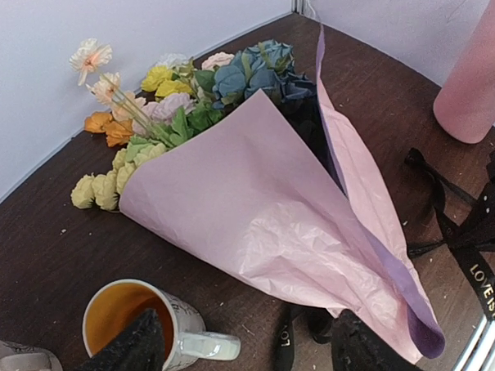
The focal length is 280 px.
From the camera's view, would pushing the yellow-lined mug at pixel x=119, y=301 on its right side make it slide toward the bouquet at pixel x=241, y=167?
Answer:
no
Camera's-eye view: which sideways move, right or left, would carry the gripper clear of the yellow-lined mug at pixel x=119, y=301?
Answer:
right
